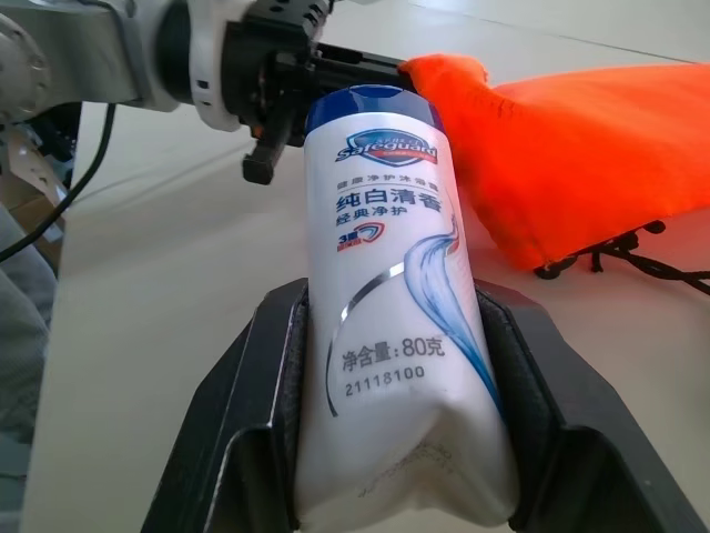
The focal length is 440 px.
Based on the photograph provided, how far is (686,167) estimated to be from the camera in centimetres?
14.3

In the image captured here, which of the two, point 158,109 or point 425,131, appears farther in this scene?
point 158,109

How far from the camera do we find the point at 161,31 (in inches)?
7.41

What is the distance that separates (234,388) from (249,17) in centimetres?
17.0

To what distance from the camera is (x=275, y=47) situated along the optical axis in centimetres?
17.9

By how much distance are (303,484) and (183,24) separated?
7.60 inches

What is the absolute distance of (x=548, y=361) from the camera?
2.44 inches

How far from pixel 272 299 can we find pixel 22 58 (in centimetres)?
18.7

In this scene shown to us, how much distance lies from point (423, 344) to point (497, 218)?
107 mm

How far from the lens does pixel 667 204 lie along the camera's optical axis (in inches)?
5.52

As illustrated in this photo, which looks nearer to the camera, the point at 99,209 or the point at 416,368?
the point at 416,368

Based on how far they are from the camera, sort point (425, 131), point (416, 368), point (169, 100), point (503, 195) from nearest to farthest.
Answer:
point (416, 368) < point (425, 131) < point (503, 195) < point (169, 100)

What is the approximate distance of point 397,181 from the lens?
0.086m

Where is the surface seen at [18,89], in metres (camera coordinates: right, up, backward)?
(-0.144, 0.077, -0.188)

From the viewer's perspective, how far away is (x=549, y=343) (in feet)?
0.214

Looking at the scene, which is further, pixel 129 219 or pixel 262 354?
pixel 129 219

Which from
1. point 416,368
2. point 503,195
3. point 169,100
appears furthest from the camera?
point 169,100

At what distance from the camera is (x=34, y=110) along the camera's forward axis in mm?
197

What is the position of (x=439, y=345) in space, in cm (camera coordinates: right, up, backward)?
(1.3, -1.2, -6.3)

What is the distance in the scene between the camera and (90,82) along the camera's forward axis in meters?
0.198

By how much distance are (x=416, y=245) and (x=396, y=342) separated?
0.019 metres

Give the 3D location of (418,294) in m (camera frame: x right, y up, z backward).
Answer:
(0.011, -0.004, -0.068)

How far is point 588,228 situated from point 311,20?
0.451 feet
